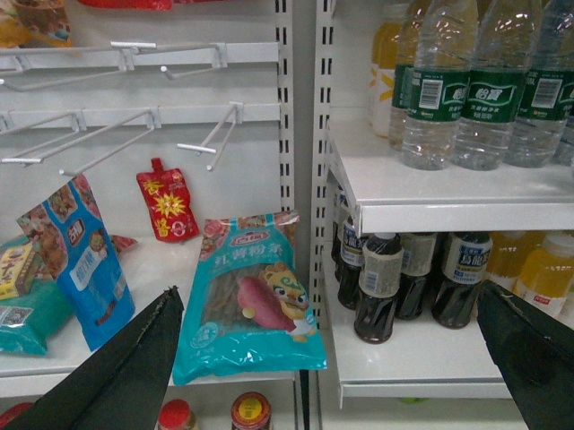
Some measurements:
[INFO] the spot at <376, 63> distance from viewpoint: 548 mm.
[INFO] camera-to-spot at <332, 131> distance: 612 mm.
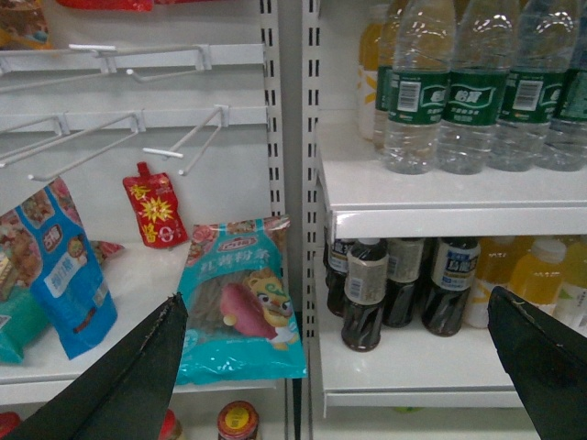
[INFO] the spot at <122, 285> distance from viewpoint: 660 mm.
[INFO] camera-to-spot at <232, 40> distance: 602 mm.
